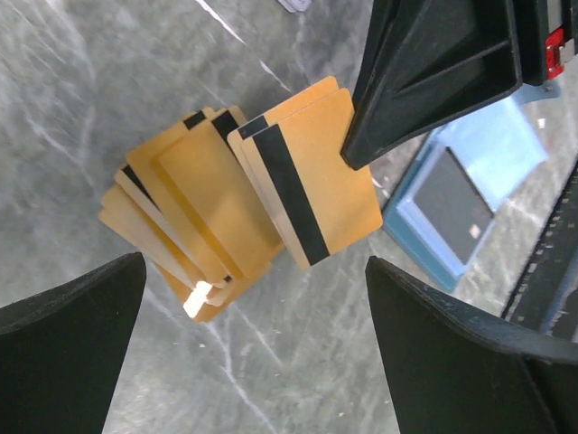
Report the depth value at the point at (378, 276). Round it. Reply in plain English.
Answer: It's roughly 14 cm from the lens.
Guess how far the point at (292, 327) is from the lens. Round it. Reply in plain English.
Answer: The point at (292, 327) sits about 26 cm away.
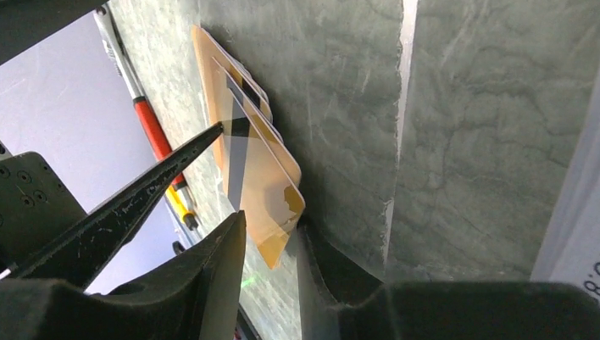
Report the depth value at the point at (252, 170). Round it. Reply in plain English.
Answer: It's roughly 16 cm from the lens.
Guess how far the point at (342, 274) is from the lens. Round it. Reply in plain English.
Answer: The point at (342, 274) sits about 8 cm away.
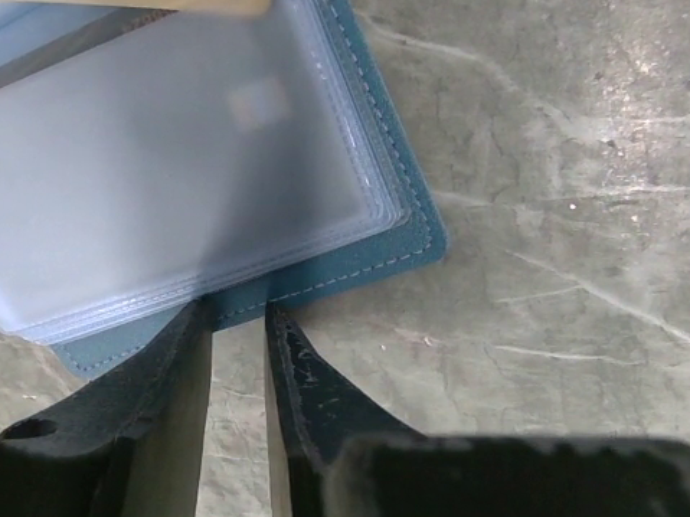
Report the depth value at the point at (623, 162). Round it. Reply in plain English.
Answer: It's roughly 13 cm from the lens.
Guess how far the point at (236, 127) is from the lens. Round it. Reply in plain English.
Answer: The point at (236, 127) sits about 12 cm away.
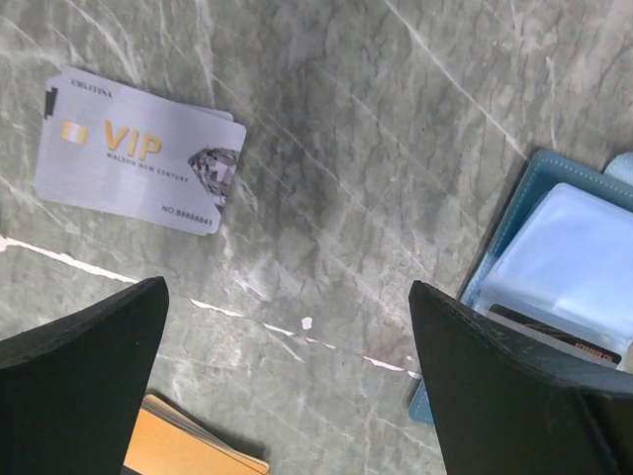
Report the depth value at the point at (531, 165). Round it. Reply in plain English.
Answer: It's roughly 21 cm from the lens.
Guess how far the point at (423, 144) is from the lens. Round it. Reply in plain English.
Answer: The point at (423, 144) sits about 21 cm away.
